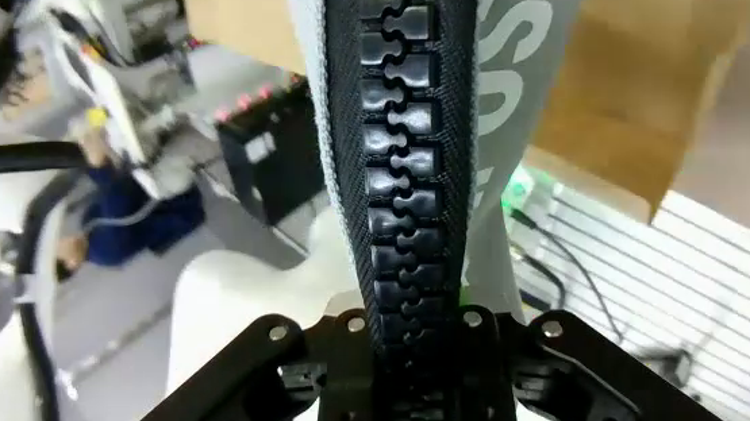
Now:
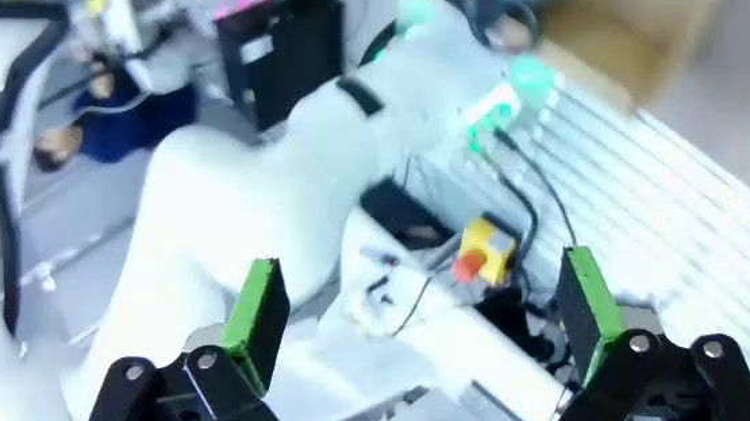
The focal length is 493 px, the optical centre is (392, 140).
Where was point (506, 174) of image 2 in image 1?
[528, 252]
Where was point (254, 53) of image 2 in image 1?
[257, 152]
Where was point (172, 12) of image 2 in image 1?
[171, 120]
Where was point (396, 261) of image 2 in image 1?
hidden
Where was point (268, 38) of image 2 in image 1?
[269, 137]
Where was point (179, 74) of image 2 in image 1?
[183, 178]
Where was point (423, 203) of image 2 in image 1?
hidden
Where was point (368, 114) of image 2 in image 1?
hidden
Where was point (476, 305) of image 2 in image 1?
hidden
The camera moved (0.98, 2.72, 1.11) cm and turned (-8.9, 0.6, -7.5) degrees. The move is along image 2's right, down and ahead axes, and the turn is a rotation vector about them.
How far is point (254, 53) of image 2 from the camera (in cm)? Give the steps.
In image 1: (257, 152)
Lens distortion: small
With the camera's turn undone = (257, 152) rotated by (8.9, -0.6, 7.5) degrees = (255, 57)
Disparity in y = 57 - 53 = 4 px, too small to triangulate
Depth by eye ≈ 183.5 cm
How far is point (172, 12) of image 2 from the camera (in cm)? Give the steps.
In image 1: (171, 120)
Lens distortion: too large to triangulate
Depth by eye ≈ 185.5 cm
